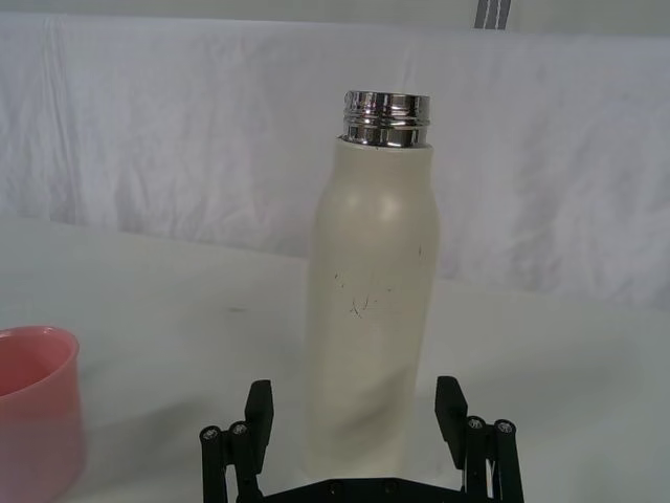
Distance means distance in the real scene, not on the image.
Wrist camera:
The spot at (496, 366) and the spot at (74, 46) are 717 millimeters apart.
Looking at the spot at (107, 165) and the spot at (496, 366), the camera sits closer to the spot at (496, 366).
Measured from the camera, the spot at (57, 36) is 607 millimeters away.
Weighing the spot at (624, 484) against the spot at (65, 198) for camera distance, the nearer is the spot at (624, 484).
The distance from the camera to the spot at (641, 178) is 500 millimeters.
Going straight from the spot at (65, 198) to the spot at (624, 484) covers 829 millimeters.
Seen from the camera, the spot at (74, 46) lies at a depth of 606 millimeters.
